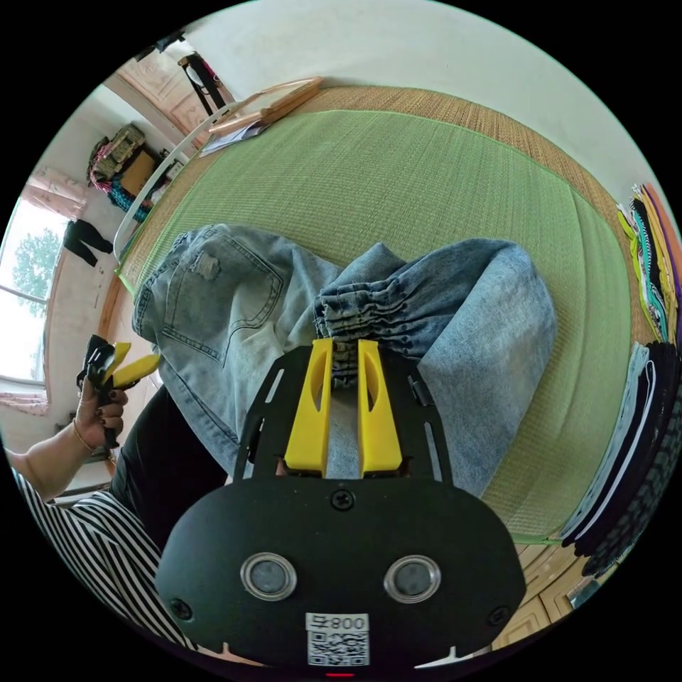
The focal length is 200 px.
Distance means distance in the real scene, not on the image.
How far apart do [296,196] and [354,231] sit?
14.7 cm

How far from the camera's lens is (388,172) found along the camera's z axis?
26.3 cm

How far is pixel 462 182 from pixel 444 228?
0.12m

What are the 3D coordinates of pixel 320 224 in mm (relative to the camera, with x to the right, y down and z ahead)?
(-36, -188, 276)

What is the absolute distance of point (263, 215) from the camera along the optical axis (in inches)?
11.96

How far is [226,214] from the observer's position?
12.84 inches

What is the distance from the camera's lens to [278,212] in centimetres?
29.8

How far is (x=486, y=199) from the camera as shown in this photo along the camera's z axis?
22.5 centimetres

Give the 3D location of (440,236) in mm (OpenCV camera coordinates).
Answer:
(135, -154, 237)

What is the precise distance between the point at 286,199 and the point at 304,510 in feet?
1.36

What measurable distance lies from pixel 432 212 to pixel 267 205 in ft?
0.96

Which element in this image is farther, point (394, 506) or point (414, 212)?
point (414, 212)

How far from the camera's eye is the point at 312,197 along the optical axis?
0.940ft

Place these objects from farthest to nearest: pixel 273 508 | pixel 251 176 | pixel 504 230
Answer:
pixel 251 176, pixel 504 230, pixel 273 508

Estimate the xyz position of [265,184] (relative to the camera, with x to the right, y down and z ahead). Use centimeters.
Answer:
(-16.5, -33.8, 31.7)

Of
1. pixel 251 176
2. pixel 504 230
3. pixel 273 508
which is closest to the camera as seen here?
pixel 273 508

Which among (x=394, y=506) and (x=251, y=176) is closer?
(x=394, y=506)

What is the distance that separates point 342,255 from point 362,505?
27.5 cm

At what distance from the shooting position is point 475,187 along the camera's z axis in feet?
0.75

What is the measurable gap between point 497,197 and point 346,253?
29.1 cm

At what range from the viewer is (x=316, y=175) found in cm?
29.3

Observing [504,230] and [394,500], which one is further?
[504,230]

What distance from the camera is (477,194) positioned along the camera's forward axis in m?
0.23
